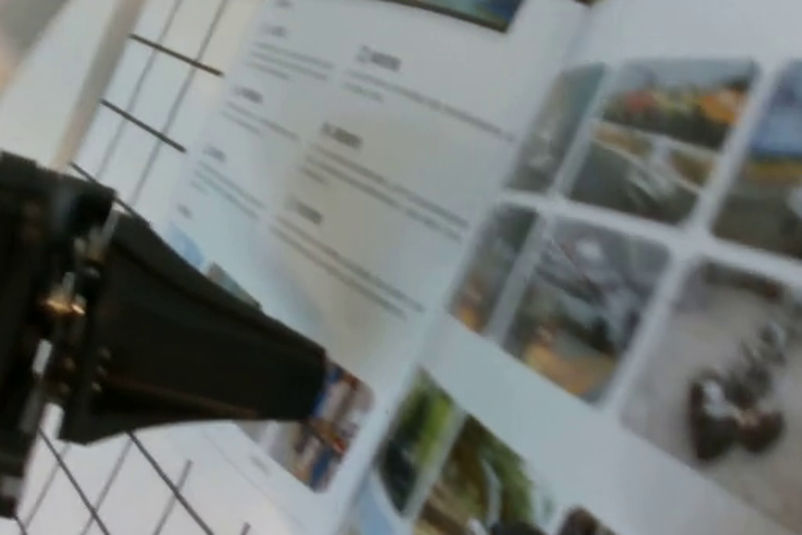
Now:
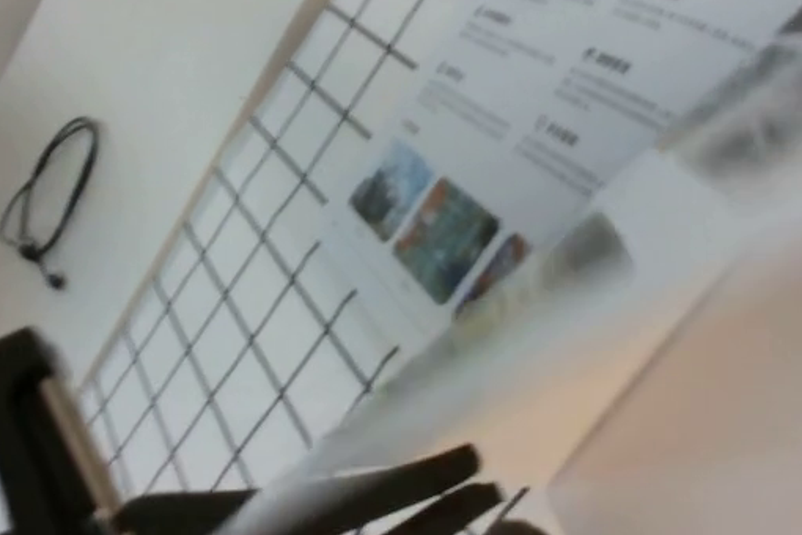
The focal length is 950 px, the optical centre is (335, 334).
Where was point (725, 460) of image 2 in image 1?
hidden
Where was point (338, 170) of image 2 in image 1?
hidden
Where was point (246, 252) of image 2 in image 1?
hidden
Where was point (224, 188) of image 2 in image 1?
hidden
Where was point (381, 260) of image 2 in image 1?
hidden
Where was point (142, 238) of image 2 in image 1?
out of view
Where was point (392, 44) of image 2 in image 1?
[164, 127]
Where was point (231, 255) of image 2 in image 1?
hidden
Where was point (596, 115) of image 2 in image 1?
[336, 191]
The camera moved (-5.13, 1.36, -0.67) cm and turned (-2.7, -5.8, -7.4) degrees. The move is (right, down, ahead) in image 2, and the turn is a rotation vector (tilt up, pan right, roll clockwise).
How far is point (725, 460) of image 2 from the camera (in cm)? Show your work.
Match in image 1: hidden, so can't triangulate
Depth ≈ 27.0 cm
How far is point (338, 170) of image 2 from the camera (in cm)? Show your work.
Match in image 1: hidden, so can't triangulate
Depth ≈ 48.6 cm
